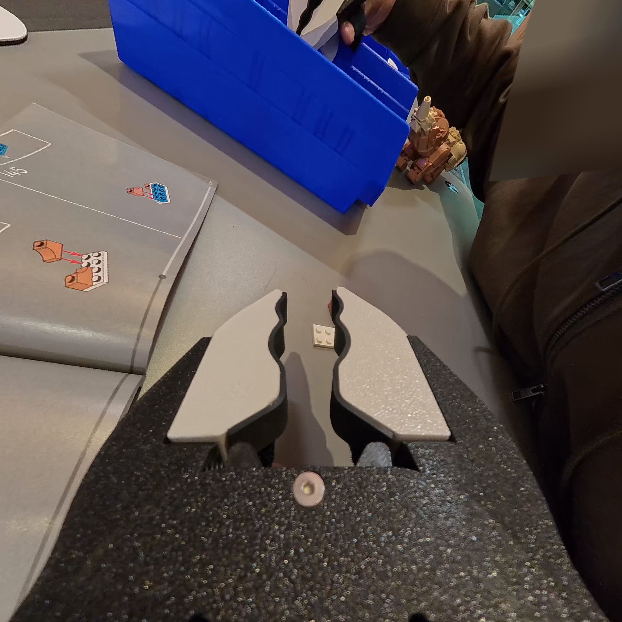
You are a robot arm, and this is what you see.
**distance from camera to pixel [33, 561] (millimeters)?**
78

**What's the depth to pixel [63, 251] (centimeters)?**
12.0

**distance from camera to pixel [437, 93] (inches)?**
16.2

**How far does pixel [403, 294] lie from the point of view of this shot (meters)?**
0.271

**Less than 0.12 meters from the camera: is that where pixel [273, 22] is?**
No.

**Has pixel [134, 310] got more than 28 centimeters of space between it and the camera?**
No.

